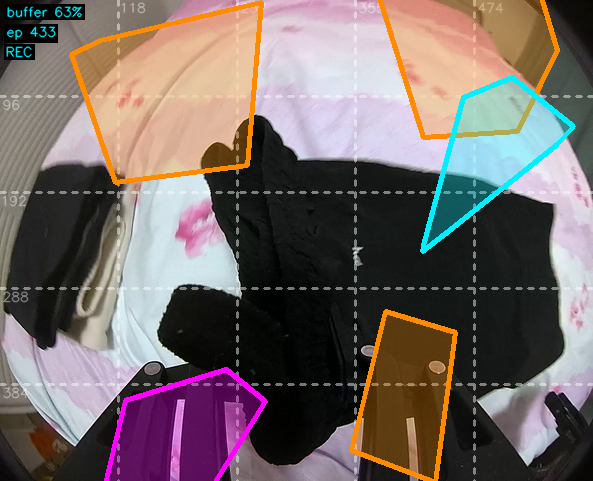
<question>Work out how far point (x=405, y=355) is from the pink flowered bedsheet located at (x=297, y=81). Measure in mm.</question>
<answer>352 mm</answer>
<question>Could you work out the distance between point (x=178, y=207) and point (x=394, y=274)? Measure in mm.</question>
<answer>229 mm</answer>
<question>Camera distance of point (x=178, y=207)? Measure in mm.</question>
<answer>227 mm</answer>
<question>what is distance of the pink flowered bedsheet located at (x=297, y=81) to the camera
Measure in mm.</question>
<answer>256 mm</answer>
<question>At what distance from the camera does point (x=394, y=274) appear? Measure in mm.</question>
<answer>182 mm</answer>
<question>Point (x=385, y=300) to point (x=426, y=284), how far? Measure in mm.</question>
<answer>46 mm</answer>
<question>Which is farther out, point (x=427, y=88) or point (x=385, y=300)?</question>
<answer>point (x=427, y=88)</answer>
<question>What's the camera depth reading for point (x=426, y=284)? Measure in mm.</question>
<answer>181 mm</answer>
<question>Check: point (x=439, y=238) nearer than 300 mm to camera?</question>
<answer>yes</answer>
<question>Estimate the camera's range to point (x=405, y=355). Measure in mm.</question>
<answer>168 mm</answer>
